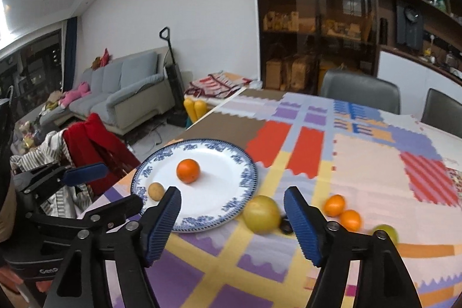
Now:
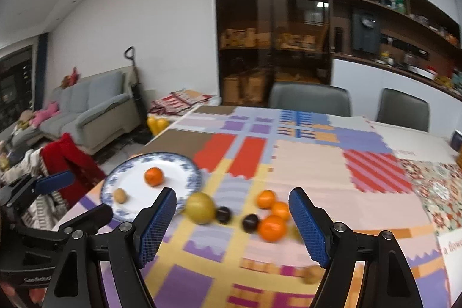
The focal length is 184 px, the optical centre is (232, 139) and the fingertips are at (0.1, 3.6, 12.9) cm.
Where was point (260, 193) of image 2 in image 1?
[328, 197]
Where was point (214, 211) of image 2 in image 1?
[277, 218]
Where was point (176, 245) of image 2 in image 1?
[228, 259]
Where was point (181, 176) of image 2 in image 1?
[232, 170]
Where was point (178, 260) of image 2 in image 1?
[229, 279]
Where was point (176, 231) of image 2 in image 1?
[228, 242]
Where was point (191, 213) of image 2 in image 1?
[248, 219]
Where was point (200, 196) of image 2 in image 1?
[260, 199]
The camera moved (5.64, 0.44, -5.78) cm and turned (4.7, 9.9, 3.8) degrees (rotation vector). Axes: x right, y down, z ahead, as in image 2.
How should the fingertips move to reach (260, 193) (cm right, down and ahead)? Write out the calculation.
Same point in image 1: (328, 197)
Lens distortion: too large to triangulate
Estimated depth ≈ 29.5 cm
Right of the camera ≈ 4.7 cm
Down from the camera ≈ 8.9 cm
Offset = (right, down, depth) - fingertips = (4.7, 8.9, 29.5) - (0.1, 3.6, 12.9) = (4.6, 5.3, 16.6) cm
Between the fingers? no
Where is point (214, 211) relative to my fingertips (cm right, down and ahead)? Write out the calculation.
Same point in image 1: (277, 218)
Lens distortion: too large to triangulate
Estimated depth ≈ 26.1 cm
Right of the camera ≈ -2.8 cm
Down from the camera ≈ 10.8 cm
Offset = (right, down, depth) - fingertips = (-2.8, 10.8, 26.1) - (0.1, 3.6, 12.9) = (-2.9, 7.2, 13.2) cm
Between the fingers? no
